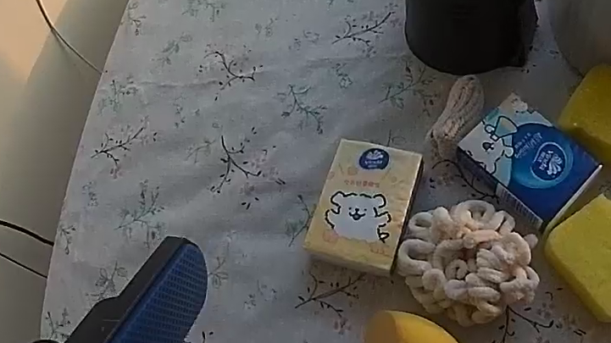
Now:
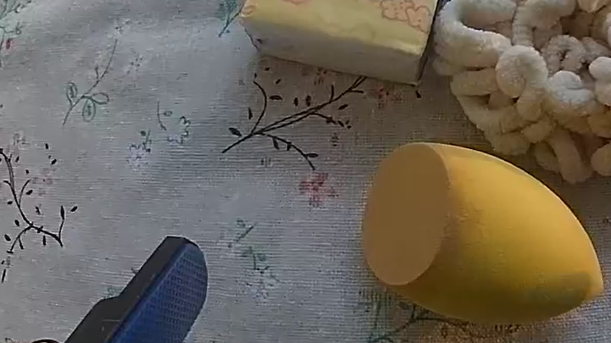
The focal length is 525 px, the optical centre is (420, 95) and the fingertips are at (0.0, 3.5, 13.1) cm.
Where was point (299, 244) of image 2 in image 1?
out of view
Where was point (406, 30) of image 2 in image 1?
[382, 258]
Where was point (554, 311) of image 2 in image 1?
out of view
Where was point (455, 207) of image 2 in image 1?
[398, 339]
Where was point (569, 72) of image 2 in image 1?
[456, 279]
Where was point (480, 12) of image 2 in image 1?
[416, 250]
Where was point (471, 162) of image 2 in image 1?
[407, 320]
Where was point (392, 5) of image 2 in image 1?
[376, 246]
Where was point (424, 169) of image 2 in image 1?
[387, 323]
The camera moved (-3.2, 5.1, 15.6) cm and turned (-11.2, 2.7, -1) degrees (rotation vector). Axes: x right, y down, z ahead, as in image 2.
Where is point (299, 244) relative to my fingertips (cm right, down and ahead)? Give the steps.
In image 1: out of view, so can't triangulate
Depth ≈ 13.8 cm
Right of the camera ≈ -3.3 cm
Down from the camera ≈ 4.1 cm
From the fingertips = (right, down, depth) − fingertips = (-3.3, 4.1, 13.8) − (0.0, 3.5, 13.1) = (-3.3, 0.6, 0.7) cm
Between the fingers? maybe
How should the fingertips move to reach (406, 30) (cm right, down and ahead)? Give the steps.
In image 1: (382, 258)
Lens distortion: too large to triangulate
Depth ≈ 13.5 cm
Right of the camera = (x − centre x) × depth / focal length = (406 − 420) × 13.5 / 525 = -0.4 cm
Down from the camera = (y − centre y) × depth / focal length = (30 − 95) × 13.5 / 525 = -1.7 cm
From the fingertips = (right, down, depth) − fingertips = (-0.4, -1.7, 13.5) − (0.0, 3.5, 13.1) = (-0.4, -5.2, 0.4) cm
Between the fingers? no
